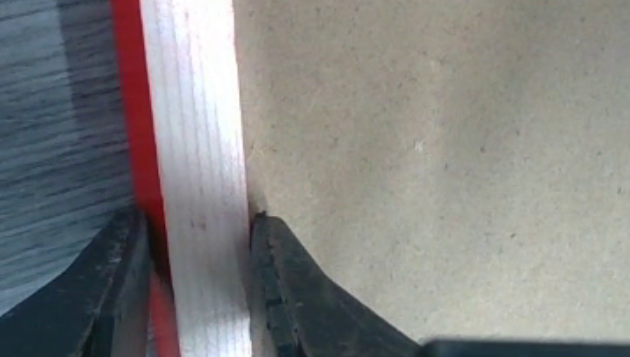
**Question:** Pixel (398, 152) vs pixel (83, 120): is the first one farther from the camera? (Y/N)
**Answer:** Y

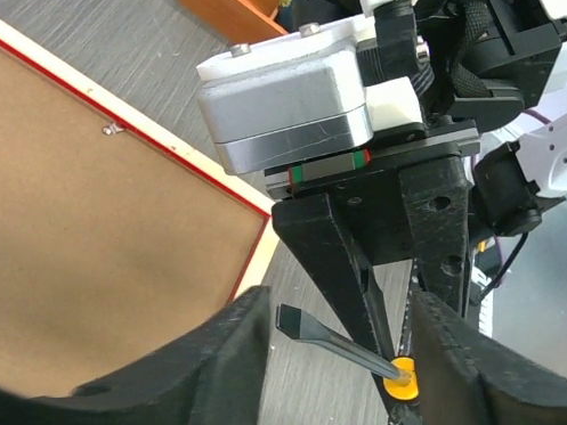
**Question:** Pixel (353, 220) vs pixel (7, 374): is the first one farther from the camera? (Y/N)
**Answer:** N

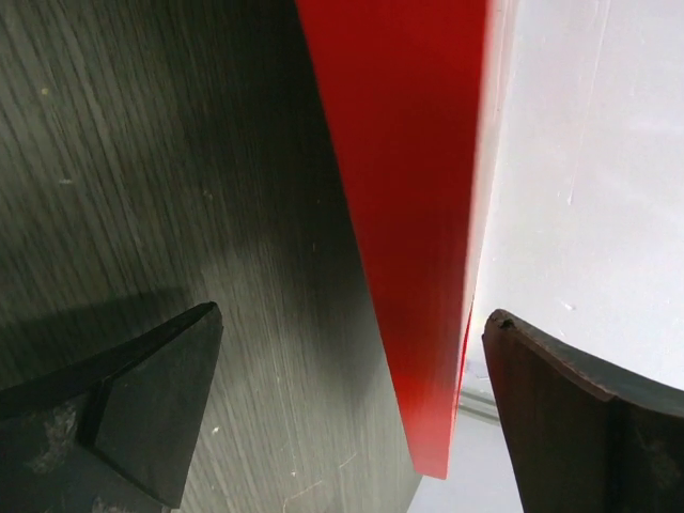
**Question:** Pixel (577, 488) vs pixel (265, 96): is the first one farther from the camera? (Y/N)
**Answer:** N

